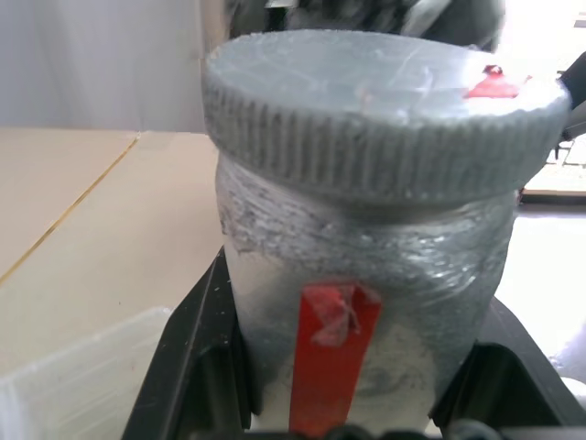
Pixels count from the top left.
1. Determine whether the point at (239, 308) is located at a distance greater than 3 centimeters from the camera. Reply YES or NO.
YES
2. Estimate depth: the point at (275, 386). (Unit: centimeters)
About 6.3 centimeters from the camera.
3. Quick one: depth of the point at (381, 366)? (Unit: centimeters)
That's 5.6 centimeters.
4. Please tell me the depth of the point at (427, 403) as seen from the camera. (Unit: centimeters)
I'd estimate 6.4 centimeters.
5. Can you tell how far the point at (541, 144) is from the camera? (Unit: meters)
0.051 meters from the camera.
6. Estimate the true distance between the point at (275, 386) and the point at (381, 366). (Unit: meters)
Around 0.019 meters, point to point.
